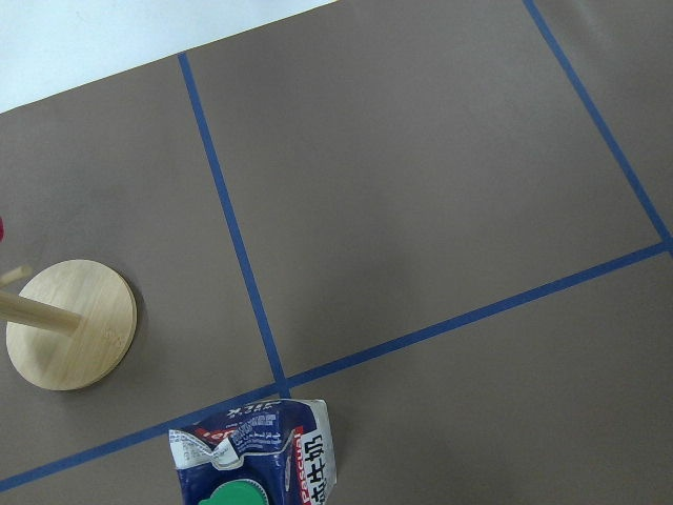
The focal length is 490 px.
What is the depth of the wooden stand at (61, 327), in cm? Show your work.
Real size ~ 13.0 cm
Opposite edges: (7, 346), (135, 304)
Size in pixels = sqrt((135 - 7)**2 + (346 - 304)**2) = 135 px
Depth = focal length * real size / size in pixels = 490 * 13.0 / 135 = 47.2 cm
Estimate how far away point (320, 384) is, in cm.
45.8
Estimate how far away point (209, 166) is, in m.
0.53
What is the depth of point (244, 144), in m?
0.53
